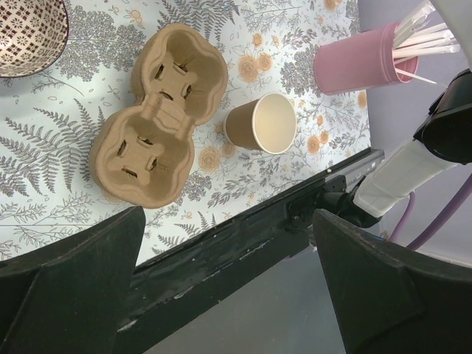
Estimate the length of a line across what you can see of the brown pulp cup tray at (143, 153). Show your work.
Real size ≈ 21.3 cm
Edges: (121, 199), (202, 38)
Size in pixels = √((202 - 121)² + (199 - 38)²) = 180 px
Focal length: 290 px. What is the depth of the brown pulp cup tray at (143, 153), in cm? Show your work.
Depth = focal length × real size / size in pixels = 290 × 21.3 / 180 = 34.3 cm
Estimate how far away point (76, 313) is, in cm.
8.5
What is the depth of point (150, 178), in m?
0.369
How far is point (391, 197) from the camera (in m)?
0.445
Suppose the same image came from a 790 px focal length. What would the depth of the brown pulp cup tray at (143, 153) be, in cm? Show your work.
Depth = focal length × real size / size in pixels = 790 × 21.3 / 180 = 93.5 cm
